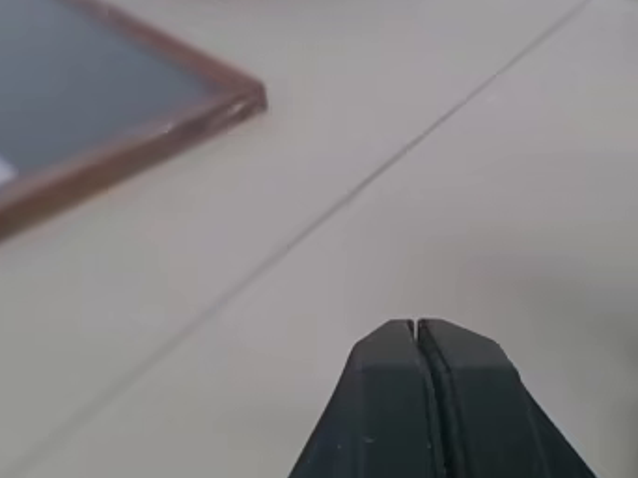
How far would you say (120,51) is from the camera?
41.3 centimetres

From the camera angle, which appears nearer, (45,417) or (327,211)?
(45,417)

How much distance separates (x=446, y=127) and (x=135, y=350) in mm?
175

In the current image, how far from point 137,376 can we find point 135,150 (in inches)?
5.06

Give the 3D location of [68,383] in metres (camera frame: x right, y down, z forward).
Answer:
(-0.084, 0.049, 0.249)

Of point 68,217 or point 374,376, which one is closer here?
point 374,376

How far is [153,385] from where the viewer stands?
244mm

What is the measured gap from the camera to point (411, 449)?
0.212 ft

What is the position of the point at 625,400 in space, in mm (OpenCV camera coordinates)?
(91, 48, 211)

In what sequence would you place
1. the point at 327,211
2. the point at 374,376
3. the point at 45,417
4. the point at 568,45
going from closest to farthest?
1. the point at 374,376
2. the point at 45,417
3. the point at 327,211
4. the point at 568,45

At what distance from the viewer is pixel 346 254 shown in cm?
28.4

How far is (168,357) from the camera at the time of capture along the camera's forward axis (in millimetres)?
253

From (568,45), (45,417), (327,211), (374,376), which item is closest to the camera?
(374,376)

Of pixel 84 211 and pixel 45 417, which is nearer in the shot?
pixel 45 417

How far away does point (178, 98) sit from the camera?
36.8 cm

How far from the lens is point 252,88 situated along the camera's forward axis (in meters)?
0.364

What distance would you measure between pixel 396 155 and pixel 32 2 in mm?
288

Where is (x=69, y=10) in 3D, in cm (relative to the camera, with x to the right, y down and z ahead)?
(-15.2, -14.0, 46.6)

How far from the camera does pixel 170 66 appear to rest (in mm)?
392

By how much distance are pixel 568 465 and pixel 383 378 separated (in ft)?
0.064

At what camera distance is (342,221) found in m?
0.300

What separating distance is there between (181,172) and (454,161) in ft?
0.401

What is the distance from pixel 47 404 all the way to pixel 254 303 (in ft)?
0.255
